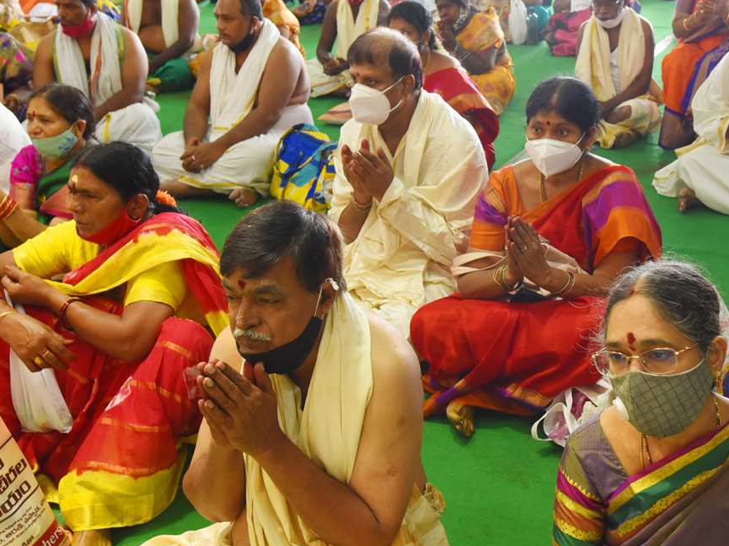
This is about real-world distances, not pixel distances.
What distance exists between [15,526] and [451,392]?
4.65 ft

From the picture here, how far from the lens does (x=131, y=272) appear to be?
8.01 feet

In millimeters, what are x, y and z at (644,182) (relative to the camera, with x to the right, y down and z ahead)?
(1723, -556, 4763)

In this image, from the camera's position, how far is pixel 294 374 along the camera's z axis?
5.66ft

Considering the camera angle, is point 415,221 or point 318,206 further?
point 318,206

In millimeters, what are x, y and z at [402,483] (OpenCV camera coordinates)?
(79, 432, 1632)

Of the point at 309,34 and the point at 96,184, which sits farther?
the point at 309,34

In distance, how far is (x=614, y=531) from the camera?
5.09 ft

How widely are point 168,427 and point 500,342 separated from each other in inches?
43.6

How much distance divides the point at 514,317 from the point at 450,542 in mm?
772

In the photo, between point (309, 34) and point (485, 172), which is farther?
point (309, 34)

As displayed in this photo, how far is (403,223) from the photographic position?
10.0 feet

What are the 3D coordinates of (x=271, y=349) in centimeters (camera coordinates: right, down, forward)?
(-19, 16, 162)

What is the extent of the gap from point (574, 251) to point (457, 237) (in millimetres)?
579

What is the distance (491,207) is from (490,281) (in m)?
0.28

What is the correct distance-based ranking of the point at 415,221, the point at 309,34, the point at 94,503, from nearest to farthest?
the point at 94,503
the point at 415,221
the point at 309,34

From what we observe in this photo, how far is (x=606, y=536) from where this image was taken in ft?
5.18

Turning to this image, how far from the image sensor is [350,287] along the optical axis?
3221 mm

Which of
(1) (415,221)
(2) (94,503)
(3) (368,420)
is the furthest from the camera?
(1) (415,221)

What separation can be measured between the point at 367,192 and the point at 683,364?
1653mm

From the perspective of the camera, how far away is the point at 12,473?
2095mm

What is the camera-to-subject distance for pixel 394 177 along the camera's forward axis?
2.98 metres

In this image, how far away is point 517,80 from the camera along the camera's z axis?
705 cm
